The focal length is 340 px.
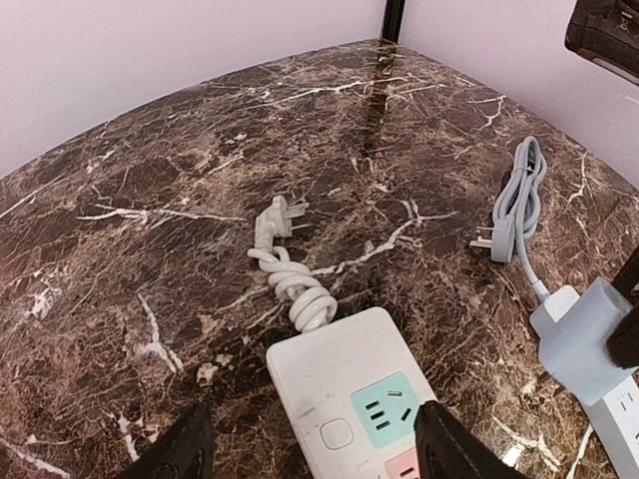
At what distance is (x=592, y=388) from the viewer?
10.4 centimetres

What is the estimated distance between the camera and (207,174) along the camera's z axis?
321mm

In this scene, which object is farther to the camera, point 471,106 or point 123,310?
point 471,106

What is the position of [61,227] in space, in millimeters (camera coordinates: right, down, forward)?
(-241, -13, 271)

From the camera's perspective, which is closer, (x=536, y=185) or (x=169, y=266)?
(x=169, y=266)

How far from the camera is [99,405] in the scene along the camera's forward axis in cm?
17.8

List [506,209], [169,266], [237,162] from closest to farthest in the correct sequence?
[169,266]
[506,209]
[237,162]

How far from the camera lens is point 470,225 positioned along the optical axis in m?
0.296

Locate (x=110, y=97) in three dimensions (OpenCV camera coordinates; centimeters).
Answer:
(-28.1, -20.1, 39.5)

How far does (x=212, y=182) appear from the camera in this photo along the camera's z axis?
314mm

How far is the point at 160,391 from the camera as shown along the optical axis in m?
0.191

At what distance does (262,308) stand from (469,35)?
67.5cm

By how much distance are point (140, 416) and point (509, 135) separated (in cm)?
52.2

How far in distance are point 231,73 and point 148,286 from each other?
0.378 metres

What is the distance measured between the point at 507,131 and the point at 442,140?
133mm

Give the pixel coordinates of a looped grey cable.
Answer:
(514, 200)

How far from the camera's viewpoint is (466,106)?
0.452 m

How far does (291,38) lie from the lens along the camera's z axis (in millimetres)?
541

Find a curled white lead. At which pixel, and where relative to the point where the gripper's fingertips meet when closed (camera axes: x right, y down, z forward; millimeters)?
[290,289], offset (-16, -23, 125)
